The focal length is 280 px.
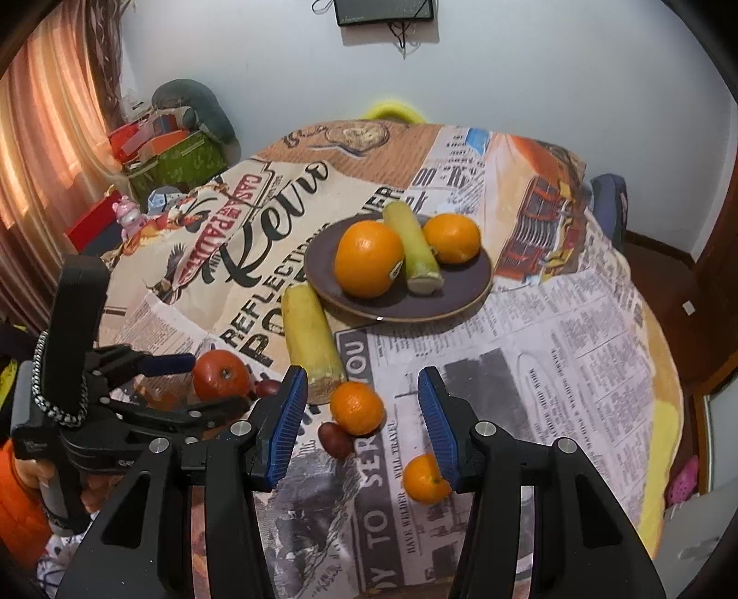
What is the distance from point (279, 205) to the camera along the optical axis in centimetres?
37.5

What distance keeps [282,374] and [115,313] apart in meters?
0.32

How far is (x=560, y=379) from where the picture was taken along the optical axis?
18.9 cm

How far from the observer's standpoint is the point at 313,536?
13.4 cm

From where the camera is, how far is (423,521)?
142 mm

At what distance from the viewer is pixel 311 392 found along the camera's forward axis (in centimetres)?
19.2

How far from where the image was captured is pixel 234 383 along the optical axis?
0.628 ft

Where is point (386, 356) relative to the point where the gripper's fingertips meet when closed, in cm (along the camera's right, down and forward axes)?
(1.9, 0.5, 9.6)

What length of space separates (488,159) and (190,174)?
143.2 cm

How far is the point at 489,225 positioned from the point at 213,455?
1.182 ft

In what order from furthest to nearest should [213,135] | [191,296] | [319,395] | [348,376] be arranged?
[213,135], [191,296], [348,376], [319,395]

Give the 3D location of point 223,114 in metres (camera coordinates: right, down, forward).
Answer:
(-0.741, -1.027, 1.147)

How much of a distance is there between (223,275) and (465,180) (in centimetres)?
37.0

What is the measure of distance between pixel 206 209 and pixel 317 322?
1.044 ft

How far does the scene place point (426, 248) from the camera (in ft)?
0.84

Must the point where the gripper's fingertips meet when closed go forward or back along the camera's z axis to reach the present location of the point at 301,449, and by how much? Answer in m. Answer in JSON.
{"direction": "forward", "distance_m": 0.048}

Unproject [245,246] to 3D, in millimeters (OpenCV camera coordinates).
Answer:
(-148, -76, 341)

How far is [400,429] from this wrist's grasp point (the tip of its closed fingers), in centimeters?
8.1

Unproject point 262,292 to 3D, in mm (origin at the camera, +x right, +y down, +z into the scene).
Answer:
(-103, -14, 286)

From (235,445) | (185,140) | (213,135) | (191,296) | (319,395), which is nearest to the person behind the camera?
(235,445)

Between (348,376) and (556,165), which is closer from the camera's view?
(348,376)

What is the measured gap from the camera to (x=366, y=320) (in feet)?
0.83

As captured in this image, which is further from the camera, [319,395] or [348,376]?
[348,376]

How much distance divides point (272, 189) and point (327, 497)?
44.0 cm

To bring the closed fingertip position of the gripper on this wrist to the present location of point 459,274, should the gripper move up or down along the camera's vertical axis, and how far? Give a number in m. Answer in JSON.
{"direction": "up", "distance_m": 0.067}

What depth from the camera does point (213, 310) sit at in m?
0.28

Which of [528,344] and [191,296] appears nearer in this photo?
[528,344]
